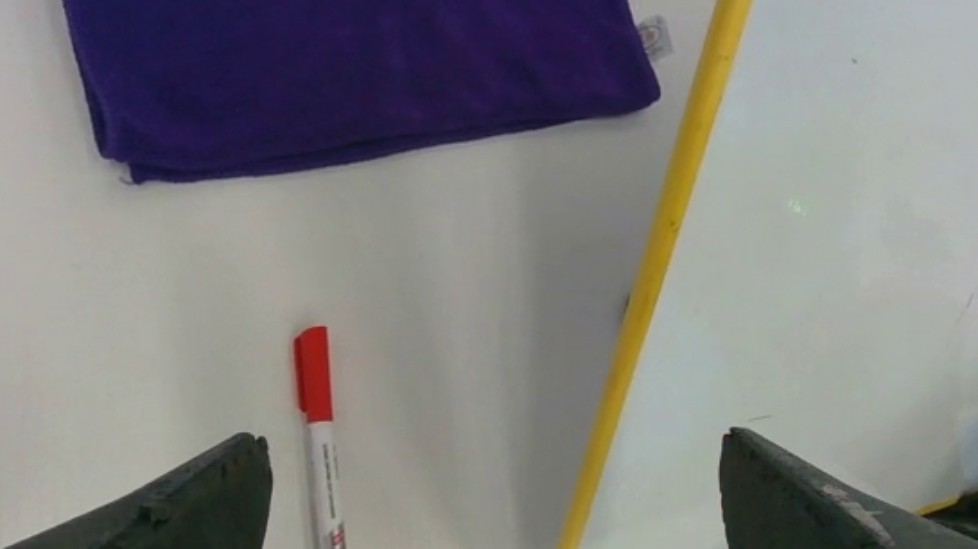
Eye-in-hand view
Scanning sideways across the image, starting from which edge, right or left, would the red cap @ (313, 357) turn up sooner?
Answer: left
Of the two sideways gaps around the red cap @ (313, 357), is the gap to the left border the larger one?
Answer: no
